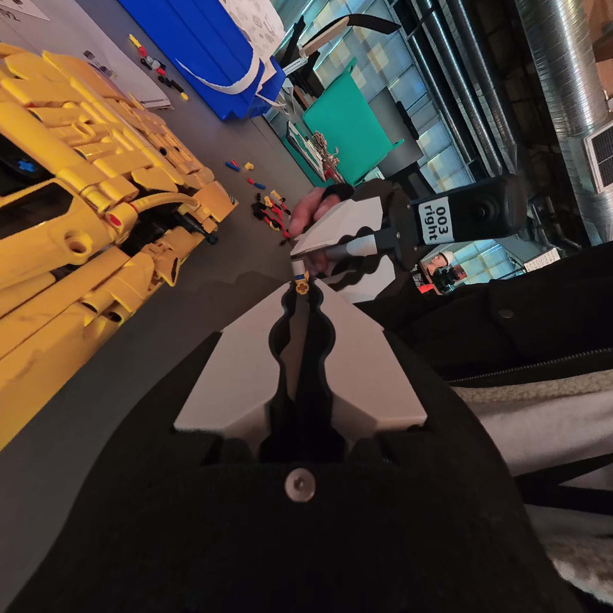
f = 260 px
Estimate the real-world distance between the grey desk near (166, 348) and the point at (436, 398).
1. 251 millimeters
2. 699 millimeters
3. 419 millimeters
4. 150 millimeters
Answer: 4
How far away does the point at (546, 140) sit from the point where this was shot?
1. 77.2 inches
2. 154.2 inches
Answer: 2
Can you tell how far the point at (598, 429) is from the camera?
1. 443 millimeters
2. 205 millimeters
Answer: 2
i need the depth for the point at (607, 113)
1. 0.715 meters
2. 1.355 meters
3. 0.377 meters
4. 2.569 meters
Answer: 4
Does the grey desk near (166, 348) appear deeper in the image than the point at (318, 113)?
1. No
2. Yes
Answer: 1
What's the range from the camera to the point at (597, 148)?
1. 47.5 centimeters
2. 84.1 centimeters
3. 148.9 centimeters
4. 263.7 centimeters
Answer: 4
